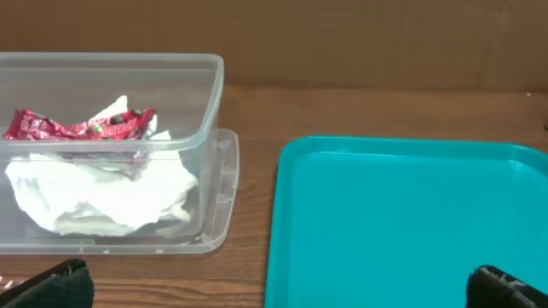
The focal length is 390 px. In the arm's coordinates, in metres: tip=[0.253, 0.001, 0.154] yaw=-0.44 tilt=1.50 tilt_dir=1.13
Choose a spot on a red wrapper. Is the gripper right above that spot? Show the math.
Red wrapper: pixel (32, 127)
Going straight down, the gripper lands: below the picture
Error right in the picture ≈ -0.220 m
Error up in the picture ≈ 0.240 m
Picture right, in the arm's axes = (cos(yaw), sin(yaw)) = (cos(-0.44), sin(-0.44)) = (0.905, -0.426)
Picture up, in the arm's axes = (-sin(yaw), cos(yaw)) = (0.426, 0.905)
Move = error right × picture right + error up × picture up = -0.220 × (0.905, -0.426) + 0.240 × (0.426, 0.905) = (-0.097, 0.311) m
New position = tip + move = (0.253, 0.001) + (-0.097, 0.311) = (0.156, 0.312) m
Length of the move = √((-0.097)² + 0.311²) = 0.326 m
Lined up (within 0.02 m)? 0.326 ≥ 0.02, so no
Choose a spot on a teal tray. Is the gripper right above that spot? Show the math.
Teal tray: pixel (399, 211)
Going straight down, the gripper lands: below the picture
Error right in the picture ≈ 0.115 m
Error up in the picture ≈ 0.220 m
Picture right, in the arm's axes = (cos(yaw), sin(yaw)) = (cos(-0.44), sin(-0.44)) = (0.905, -0.426)
Picture up, in the arm's axes = (-sin(yaw), cos(yaw)) = (0.426, 0.905)
Move = error right × picture right + error up × picture up = 0.115 × (0.905, -0.426) + 0.220 × (0.426, 0.905) = (0.198, 0.150) m
New position = tip + move = (0.253, 0.001) + (0.198, 0.150) = (0.451, 0.151) m
Length of the move = √(0.198² + 0.150²) = 0.248 m
Lined up (within 0.02 m)? 0.248 ≥ 0.02, so no
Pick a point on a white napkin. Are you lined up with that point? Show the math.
White napkin: pixel (80, 199)
Going straight down, the gripper lands: below the picture
Error right in the picture ≈ -0.152 m
Error up in the picture ≈ 0.173 m
Picture right, in the arm's axes = (cos(yaw), sin(yaw)) = (cos(-0.44), sin(-0.44)) = (0.905, -0.426)
Picture up, in the arm's axes = (-sin(yaw), cos(yaw)) = (0.426, 0.905)
Move = error right × picture right + error up × picture up = -0.152 × (0.905, -0.426) + 0.173 × (0.426, 0.905) = (-0.064, 0.221) m
New position = tip + move = (0.253, 0.001) + (-0.064, 0.221) = (0.189, 0.222) m
Length of the move = √((-0.064)² + 0.221²) = 0.230 m
Lined up (within 0.02 m)? 0.230 ≥ 0.02, so no
